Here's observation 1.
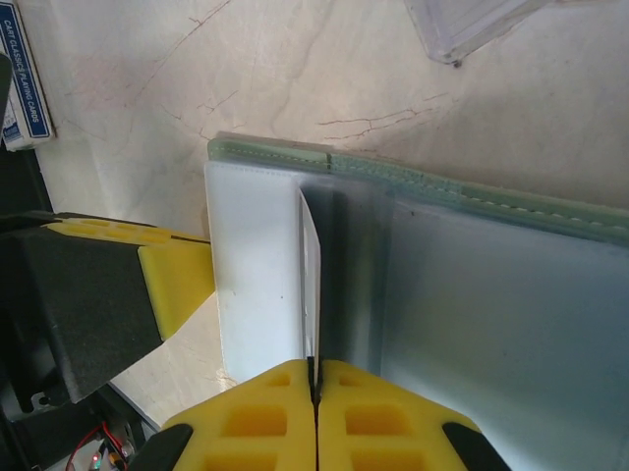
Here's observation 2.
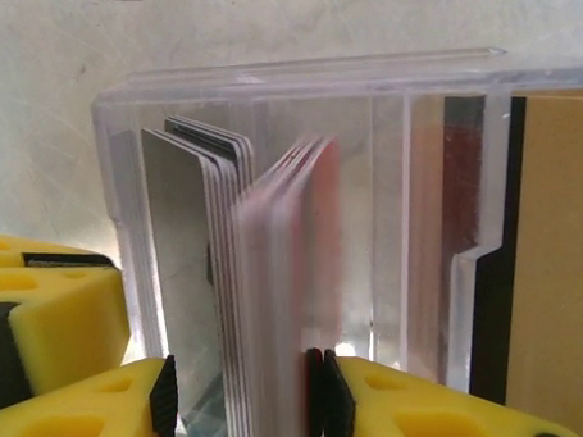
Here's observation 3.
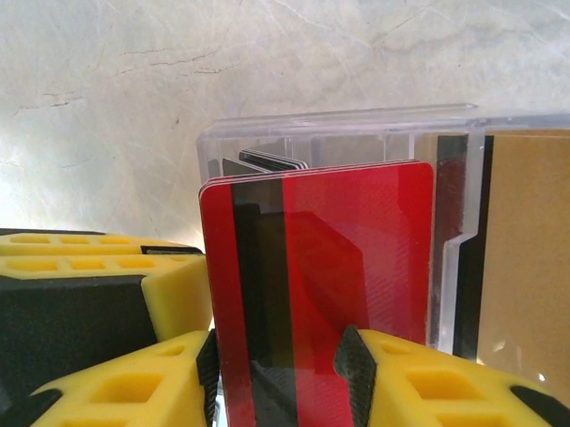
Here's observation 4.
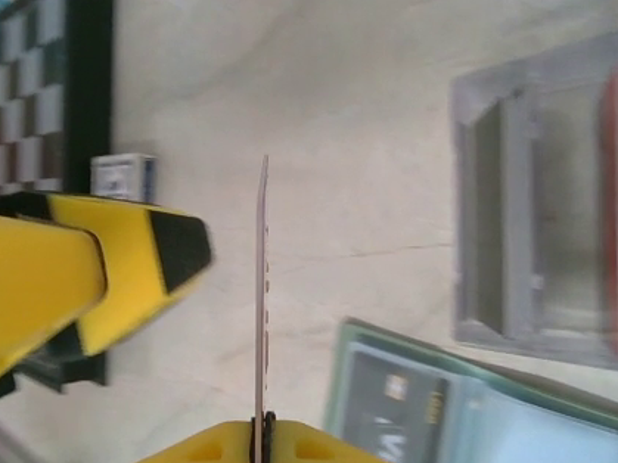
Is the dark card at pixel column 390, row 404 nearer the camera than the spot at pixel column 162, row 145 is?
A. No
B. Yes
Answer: B
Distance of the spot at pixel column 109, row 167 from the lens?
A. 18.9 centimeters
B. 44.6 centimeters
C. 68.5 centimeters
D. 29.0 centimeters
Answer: B
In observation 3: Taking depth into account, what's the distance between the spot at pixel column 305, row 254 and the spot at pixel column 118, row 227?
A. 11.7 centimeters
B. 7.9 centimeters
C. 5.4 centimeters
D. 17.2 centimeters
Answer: A
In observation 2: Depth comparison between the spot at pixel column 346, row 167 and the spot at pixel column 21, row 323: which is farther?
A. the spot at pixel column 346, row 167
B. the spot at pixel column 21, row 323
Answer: A
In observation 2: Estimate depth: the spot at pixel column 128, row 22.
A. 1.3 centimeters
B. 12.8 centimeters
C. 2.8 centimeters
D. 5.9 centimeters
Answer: B
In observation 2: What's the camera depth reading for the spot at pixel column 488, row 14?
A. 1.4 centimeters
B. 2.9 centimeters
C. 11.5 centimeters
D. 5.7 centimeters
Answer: C
